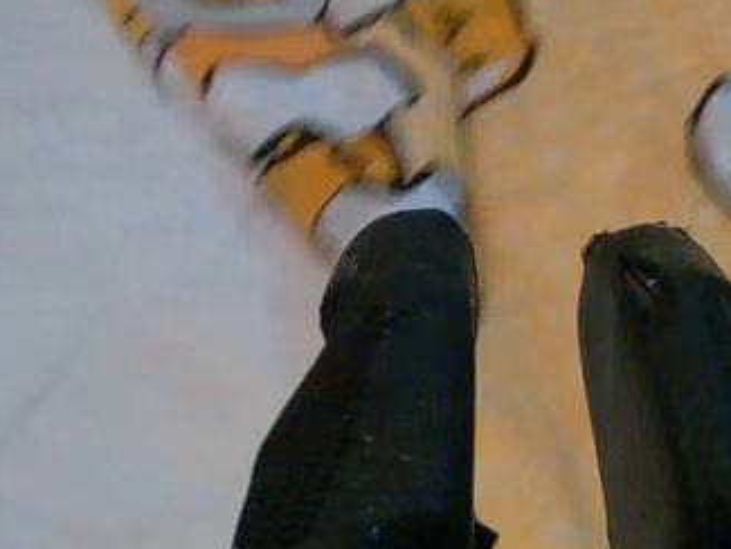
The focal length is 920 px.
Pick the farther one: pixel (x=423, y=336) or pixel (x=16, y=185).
Looks like pixel (x=16, y=185).
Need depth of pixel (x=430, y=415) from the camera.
Roughly 6.7 cm.
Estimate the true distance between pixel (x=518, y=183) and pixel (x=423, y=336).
Just about 30.6 cm.
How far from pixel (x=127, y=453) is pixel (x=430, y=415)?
I'd say 28.8 cm.
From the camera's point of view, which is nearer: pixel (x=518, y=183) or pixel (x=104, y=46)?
Pixel (x=518, y=183).
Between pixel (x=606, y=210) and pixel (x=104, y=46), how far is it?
Close to 31.4 cm.
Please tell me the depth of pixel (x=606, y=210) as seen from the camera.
Somewhere near 35.1 cm.
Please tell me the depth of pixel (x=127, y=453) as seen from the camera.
Roughly 33.6 cm.
